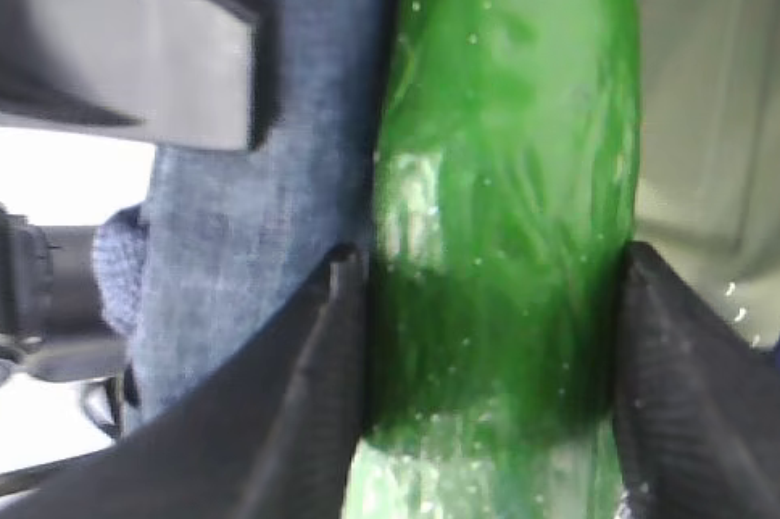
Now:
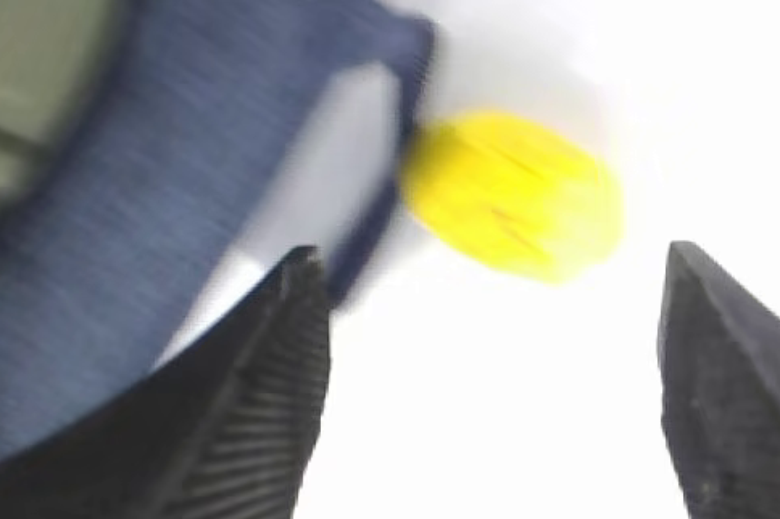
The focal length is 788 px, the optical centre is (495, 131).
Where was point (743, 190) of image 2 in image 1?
out of view
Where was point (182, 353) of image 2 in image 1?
on the gripper
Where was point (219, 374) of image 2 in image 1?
on the gripper
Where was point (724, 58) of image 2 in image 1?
out of view
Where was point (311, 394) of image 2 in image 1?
on the gripper
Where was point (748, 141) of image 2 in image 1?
out of view
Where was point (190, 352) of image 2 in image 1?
on the gripper
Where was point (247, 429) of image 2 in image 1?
on the gripper
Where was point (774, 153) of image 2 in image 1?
out of view
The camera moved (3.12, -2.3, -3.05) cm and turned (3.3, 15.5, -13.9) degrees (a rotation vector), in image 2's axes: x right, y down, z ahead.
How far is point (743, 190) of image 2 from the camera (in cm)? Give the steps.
In image 1: out of view, so can't triangulate
Estimated depth ~ 26.9 cm
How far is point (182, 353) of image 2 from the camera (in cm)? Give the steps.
In image 1: it moves with the camera, so can't triangulate
Estimated depth ~ 8.5 cm
